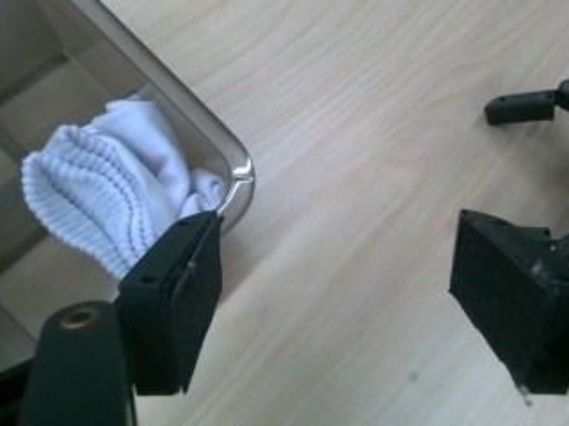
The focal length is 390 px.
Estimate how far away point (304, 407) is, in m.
0.21
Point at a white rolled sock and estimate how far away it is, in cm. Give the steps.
Position in the image: (114, 190)
Endpoints: (57, 236), (174, 135)
Size in the image = sqrt((174 - 57)**2 + (236 - 135)**2) = 155 px
Physical size ~ 6.0 cm
Depth = focal length * physical size / size in the image = 390 * 6.0 / 155 = 15.1 cm
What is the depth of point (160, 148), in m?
0.16
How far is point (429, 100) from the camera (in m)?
0.27
